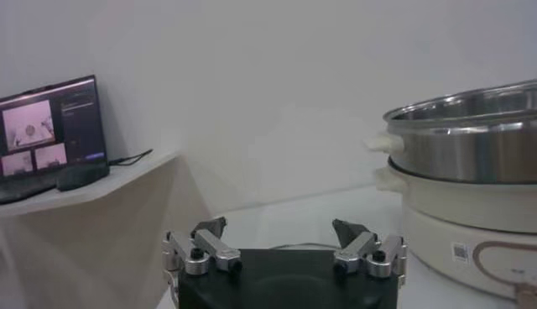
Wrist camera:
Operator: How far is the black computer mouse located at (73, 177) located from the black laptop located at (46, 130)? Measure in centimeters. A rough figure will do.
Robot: approximately 38cm
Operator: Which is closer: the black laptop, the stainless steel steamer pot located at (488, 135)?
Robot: the stainless steel steamer pot
